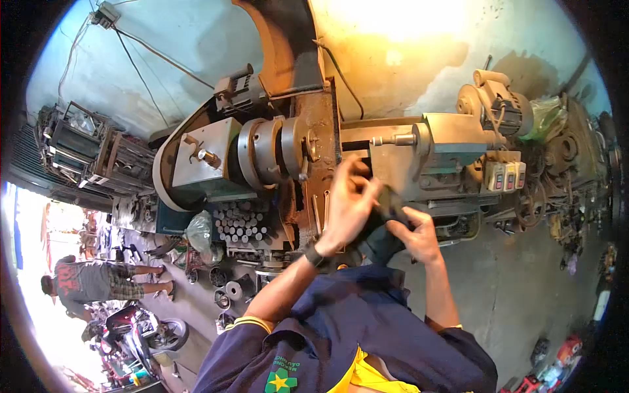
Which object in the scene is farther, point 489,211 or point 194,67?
point 489,211

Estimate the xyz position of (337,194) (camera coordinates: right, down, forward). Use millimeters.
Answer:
(32, -6, 307)

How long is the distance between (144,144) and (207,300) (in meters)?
1.660

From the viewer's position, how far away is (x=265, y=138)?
417mm

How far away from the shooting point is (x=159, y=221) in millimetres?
825

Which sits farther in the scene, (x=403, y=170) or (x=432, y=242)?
(x=403, y=170)

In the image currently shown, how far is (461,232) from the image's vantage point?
101.4cm

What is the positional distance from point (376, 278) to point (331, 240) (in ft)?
0.830

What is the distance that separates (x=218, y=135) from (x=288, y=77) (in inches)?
11.28

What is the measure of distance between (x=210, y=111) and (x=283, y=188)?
445mm

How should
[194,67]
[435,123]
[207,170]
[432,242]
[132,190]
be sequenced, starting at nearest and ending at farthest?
[432,242], [435,123], [207,170], [194,67], [132,190]

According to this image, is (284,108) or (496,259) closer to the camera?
(284,108)

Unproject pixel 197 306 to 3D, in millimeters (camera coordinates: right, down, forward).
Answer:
(-1256, 1136, 1615)

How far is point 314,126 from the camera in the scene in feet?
2.238

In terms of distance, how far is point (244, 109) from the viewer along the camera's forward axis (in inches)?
25.76

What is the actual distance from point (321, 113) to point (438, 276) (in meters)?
0.630

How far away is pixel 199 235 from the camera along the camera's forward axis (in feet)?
3.206

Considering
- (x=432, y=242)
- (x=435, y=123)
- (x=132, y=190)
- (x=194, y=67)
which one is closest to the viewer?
(x=432, y=242)

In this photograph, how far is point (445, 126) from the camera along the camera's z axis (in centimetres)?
35.4

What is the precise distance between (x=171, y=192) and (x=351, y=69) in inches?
38.00

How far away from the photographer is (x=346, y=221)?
0.293 m

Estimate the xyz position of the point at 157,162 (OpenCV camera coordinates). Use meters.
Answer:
(-0.469, -0.105, 0.450)

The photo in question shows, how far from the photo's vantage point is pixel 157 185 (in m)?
0.452
